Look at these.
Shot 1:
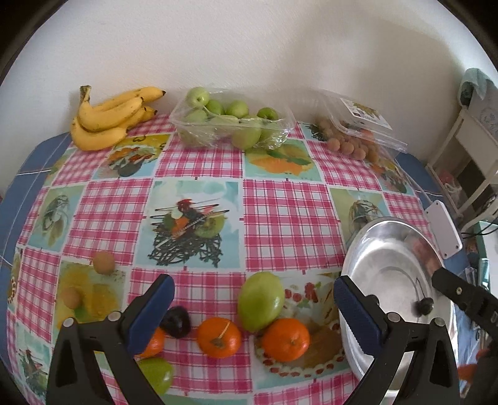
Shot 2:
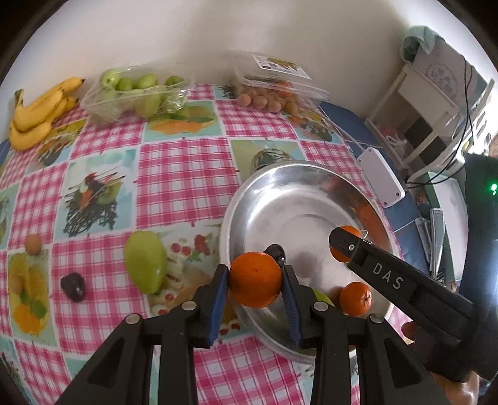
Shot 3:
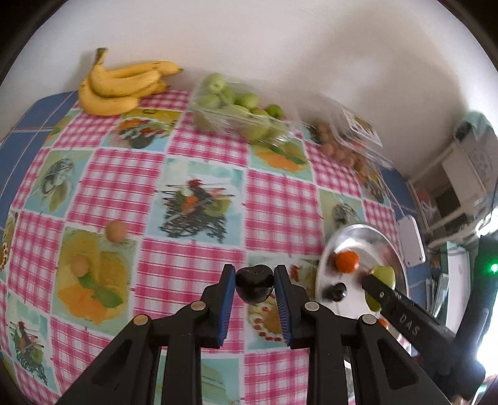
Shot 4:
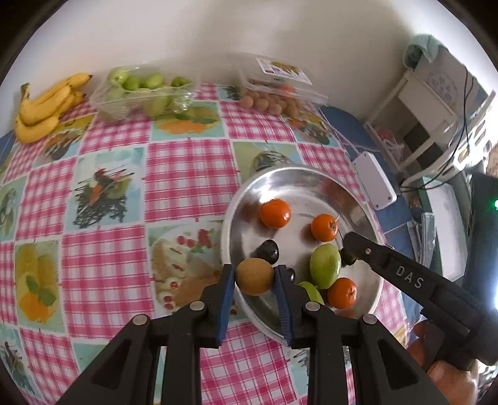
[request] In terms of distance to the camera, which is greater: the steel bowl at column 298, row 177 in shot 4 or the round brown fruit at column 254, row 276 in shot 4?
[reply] The steel bowl
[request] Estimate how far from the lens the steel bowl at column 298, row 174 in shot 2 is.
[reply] Roughly 233 millimetres
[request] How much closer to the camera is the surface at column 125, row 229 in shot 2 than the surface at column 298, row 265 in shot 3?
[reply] 77 millimetres
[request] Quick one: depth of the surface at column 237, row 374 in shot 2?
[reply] Roughly 135 millimetres
